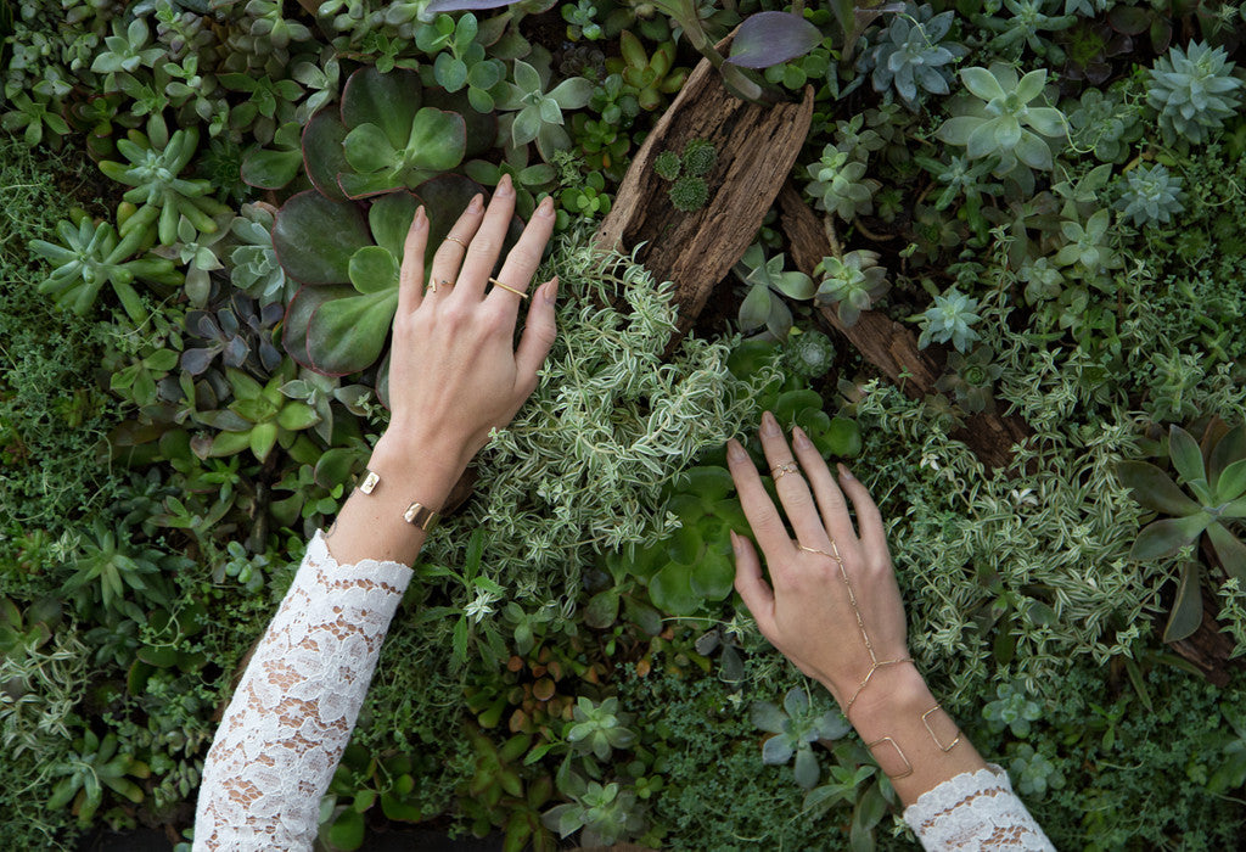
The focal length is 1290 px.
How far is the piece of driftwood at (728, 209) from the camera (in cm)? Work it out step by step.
Edge pixels: (809, 87), (674, 304)
Real span ≈ 15.7 cm
Apparent span = sqrt((809 - 674)^2 + (304 - 87)^2) = 256 px
Depth = focal length * real span / apparent span = 1290 * 15.7 / 256 = 79.1 cm
